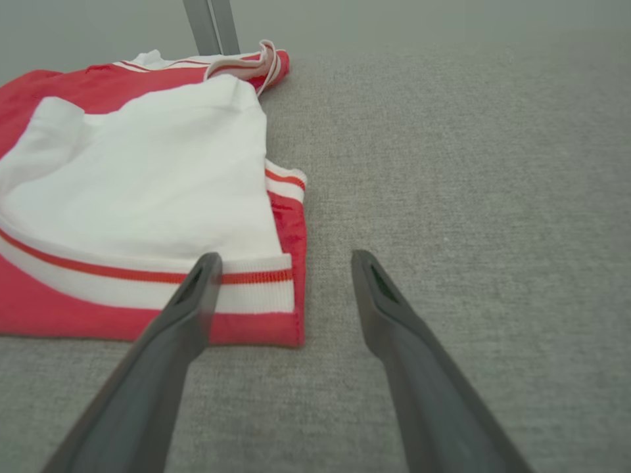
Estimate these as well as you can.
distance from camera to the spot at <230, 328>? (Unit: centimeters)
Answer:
10.4 centimetres
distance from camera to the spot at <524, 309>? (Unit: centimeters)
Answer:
11.4 centimetres
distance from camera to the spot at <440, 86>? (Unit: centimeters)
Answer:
21.4 centimetres
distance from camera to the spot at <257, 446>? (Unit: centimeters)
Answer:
9.0 centimetres
